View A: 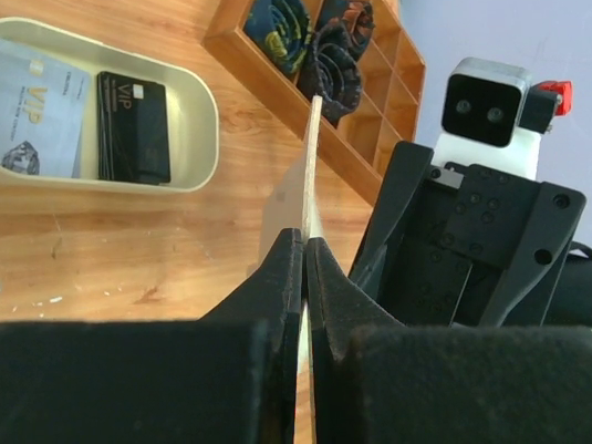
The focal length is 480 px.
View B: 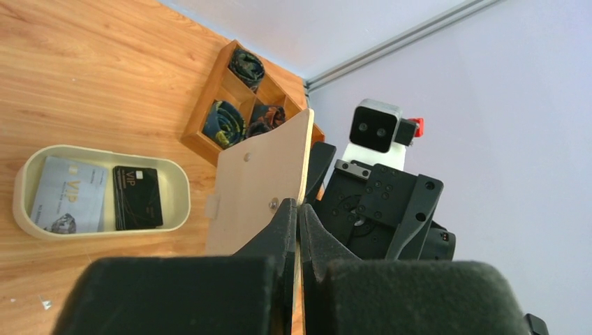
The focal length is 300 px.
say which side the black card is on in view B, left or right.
left

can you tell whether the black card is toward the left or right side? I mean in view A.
left

